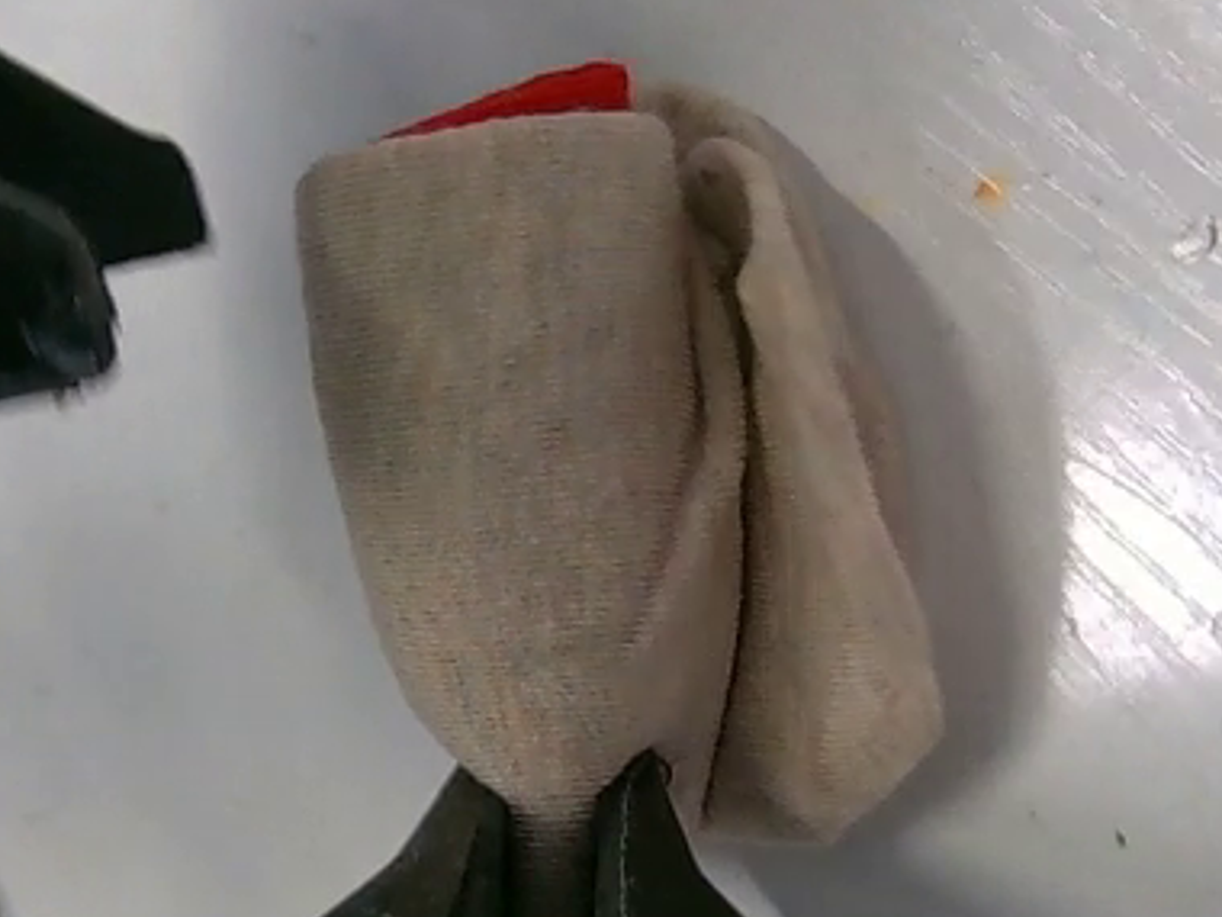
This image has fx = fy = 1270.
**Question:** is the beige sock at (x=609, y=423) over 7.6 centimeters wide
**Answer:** no

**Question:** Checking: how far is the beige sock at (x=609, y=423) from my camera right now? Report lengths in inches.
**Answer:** 5

